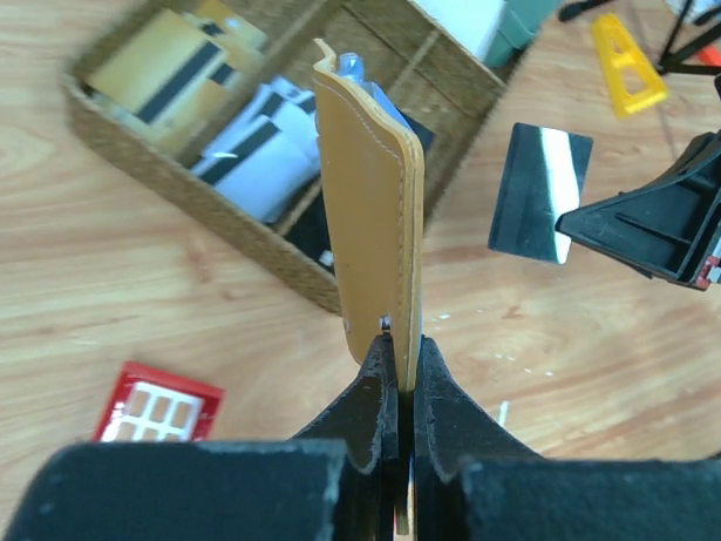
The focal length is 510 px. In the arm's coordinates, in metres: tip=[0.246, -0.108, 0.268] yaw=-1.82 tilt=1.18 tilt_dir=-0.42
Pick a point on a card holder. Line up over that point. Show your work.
Card holder: at (375, 200)
Where the gripper would land: (271, 389)
Offset right in the picture ≈ -0.023 m (as if seen from straight overhead; perspective puts the point's pixel right of the landing spot)
Offset up in the picture ≈ 0.027 m
Picture right, in the arm's axes = (cos(yaw), sin(yaw)) = (cos(-1.82), sin(-1.82)) = (-0.247, -0.969)
Picture up, in the arm's axes = (-sin(yaw), cos(yaw)) = (0.969, -0.247)
Move = offset right · picture right + offset up · picture up = -0.023 · (-0.247, -0.969) + 0.027 · (0.969, -0.247) = (0.032, 0.016) m
Goal = tip + move = (0.246, -0.108) + (0.032, 0.016) = (0.278, -0.092) m
Length of the move = √(0.032² + 0.016²) = 0.036 m
Lined up already (within 0.02 m)? 0.036 ≥ 0.02, so no
